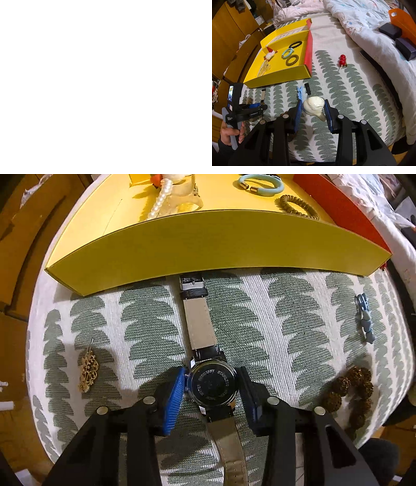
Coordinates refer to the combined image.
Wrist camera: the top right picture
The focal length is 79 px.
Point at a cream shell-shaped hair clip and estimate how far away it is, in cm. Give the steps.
Location: (314, 107)
Edges: (302, 110), (323, 108)
Size in the image = √((323 − 302)² + (110 − 108)²) = 21 px
Real size ≈ 2.9 cm
Distance = focal length × real size / size in the image = 79 × 2.9 / 21 = 10.9 cm
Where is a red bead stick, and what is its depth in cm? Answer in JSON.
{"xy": [342, 60], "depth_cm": 22.4}
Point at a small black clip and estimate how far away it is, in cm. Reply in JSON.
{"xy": [307, 88], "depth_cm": 22.6}
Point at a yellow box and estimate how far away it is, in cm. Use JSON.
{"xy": [278, 75], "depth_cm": 22.5}
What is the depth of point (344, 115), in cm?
17.0
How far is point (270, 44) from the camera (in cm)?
38.4
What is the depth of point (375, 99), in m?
0.16
